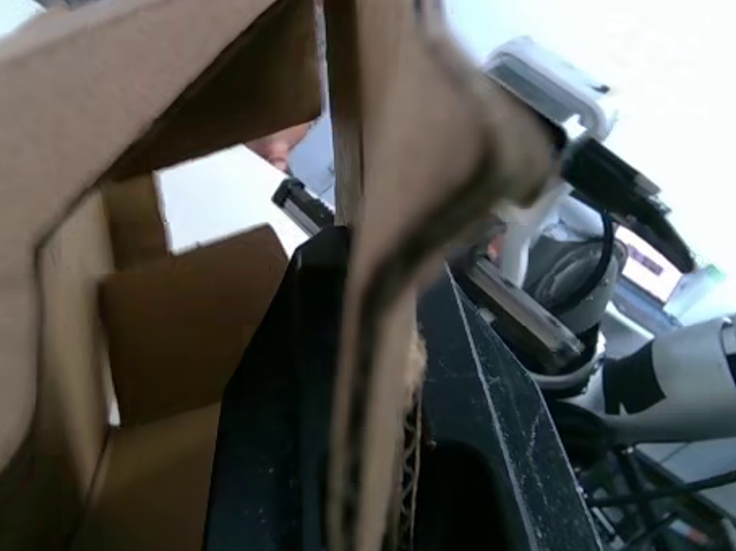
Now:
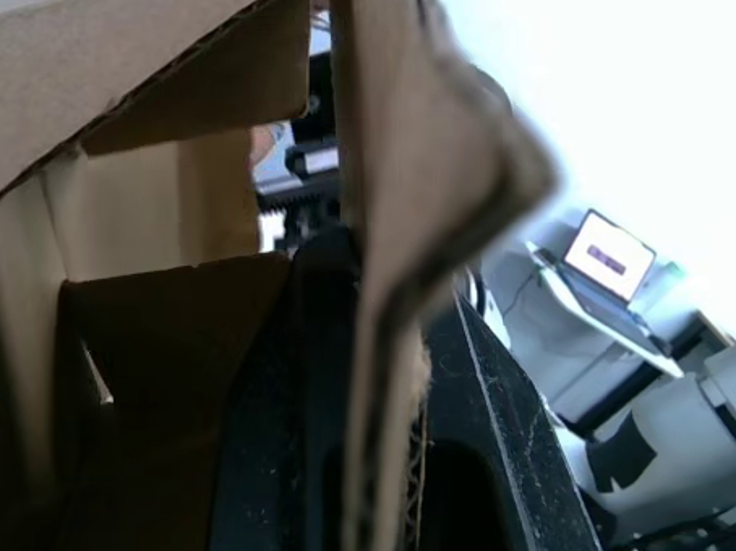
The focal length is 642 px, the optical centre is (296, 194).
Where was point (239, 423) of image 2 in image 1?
on the gripper
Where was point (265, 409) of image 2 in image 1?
on the gripper
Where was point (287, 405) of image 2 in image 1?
on the gripper
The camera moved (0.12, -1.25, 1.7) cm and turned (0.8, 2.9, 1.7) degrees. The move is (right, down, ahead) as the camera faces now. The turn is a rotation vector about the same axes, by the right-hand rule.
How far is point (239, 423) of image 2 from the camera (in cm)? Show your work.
Same point in image 1: it moves with the camera, so can't triangulate
Estimated depth ≈ 6.2 cm
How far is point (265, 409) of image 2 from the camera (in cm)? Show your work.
Same point in image 1: it moves with the camera, so can't triangulate
Estimated depth ≈ 6.4 cm
